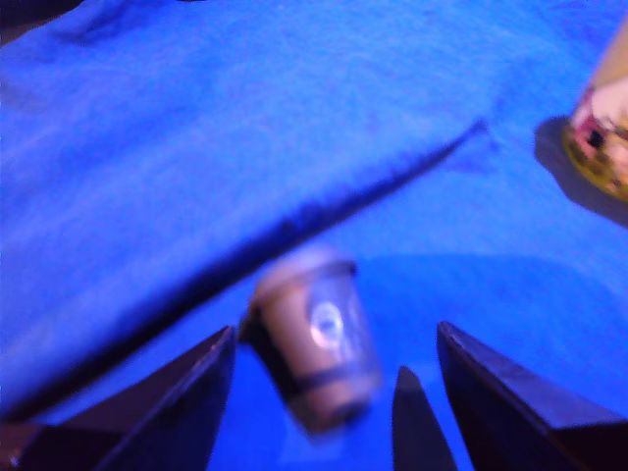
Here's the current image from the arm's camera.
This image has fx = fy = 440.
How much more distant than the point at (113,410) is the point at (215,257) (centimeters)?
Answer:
Estimated 5.4 centimeters.
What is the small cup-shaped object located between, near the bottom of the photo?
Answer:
The dark gripper fingers.
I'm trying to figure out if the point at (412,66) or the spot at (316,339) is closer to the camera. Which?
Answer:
The spot at (316,339) is nearer the lens.
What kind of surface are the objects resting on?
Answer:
A wrinkled blue cloth.
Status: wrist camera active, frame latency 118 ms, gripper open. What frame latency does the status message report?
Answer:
118 ms.
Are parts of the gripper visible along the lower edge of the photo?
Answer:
Yes, dark parts of the gripper are visible there.
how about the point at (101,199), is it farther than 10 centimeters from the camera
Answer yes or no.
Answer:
Yes
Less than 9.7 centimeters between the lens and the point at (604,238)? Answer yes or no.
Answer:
No
